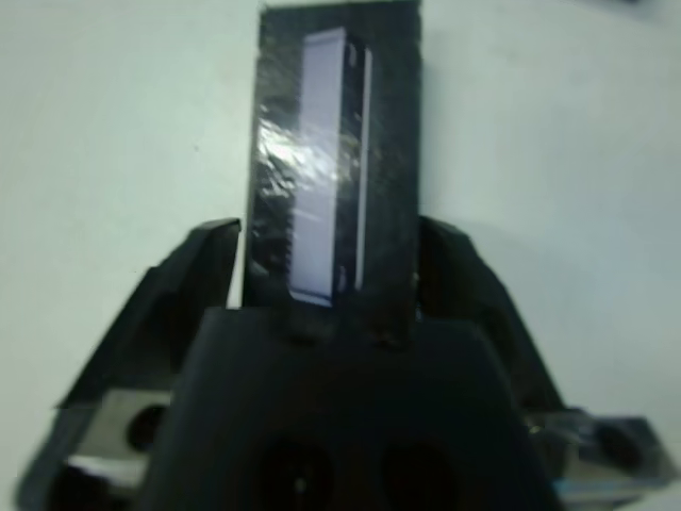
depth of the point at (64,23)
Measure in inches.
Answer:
5.3 in
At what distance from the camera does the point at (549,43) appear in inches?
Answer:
4.4 in
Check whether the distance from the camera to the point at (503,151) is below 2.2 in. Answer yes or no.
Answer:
No
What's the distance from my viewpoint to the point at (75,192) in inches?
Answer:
5.0 in
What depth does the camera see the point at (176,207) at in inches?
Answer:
4.9 in
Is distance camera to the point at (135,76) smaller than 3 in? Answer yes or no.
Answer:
No
